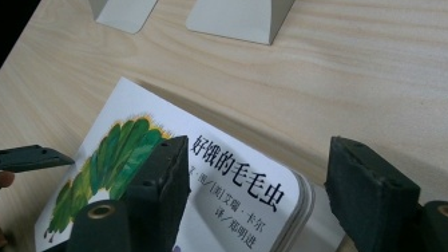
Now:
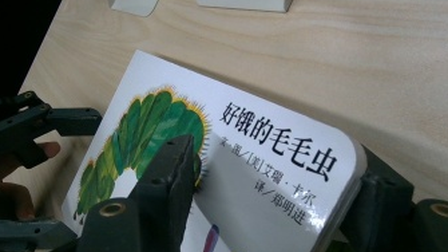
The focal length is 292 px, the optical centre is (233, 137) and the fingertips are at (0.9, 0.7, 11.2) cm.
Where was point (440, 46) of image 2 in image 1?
[395, 86]
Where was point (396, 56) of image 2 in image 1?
[361, 92]
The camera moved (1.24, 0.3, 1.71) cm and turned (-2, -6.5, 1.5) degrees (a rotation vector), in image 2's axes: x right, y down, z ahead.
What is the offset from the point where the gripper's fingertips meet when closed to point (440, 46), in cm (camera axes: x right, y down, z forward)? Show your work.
Same point in image 1: (395, 86)
Lens distortion: small
Corrected for the turn = (395, 86) rotated by (2, 6.5, -1.5) degrees = (441, 66)
Disparity in y = 66 - 46 = 20 px
Pixels from centre = 66 - 137 = -71 px
Depth = (focal length * move down - pixels from centre * move ahead) / disparity = (292 * 0.3 - (-71) * 1.71) / 20 = (87.6 - (-121.41)) / 20 = 209.01 / 20 = 10.5 cm
Right of the camera = (x - centre x) * depth / focal length = (440 - 233) * 10.5 / 292 = 7.4 cm
Down from the camera = (y - centre y) * depth / focal length = (46 - 137) * 10.5 / 292 = -3.3 cm
Offset = (right, down, depth) - fingertips = (7.4, -3.3, 10.5) - (0.9, 0.7, 11.2) = (6.5, -4.0, -0.7) cm
Would closing now pinch that exact spot? no
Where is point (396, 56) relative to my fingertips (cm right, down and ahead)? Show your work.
Same point in image 1: (361, 92)
Lens distortion: small
Corrected for the turn = (361, 92) rotated by (2, 6.5, -1.5) degrees = (402, 74)
Disparity in y = 74 - 56 = 18 px
Pixels from centre = 74 - 137 = -63 px
Depth = (focal length * move down - pixels from centre * move ahead) / disparity = (292 * 0.3 - (-63) * 1.71) / 18 = (87.6 - (-107.73)) / 18 = 195.33 / 18 = 10.9 cm
Right of the camera = (x - centre x) * depth / focal length = (396 - 233) * 10.9 / 292 = 6.1 cm
Down from the camera = (y - centre y) * depth / focal length = (56 - 137) * 10.9 / 292 = -3.0 cm
Offset = (right, down, depth) - fingertips = (6.1, -3.0, 10.9) - (0.9, 0.7, 11.2) = (5.2, -3.7, -0.3) cm
Would closing now pinch that exact spot? no
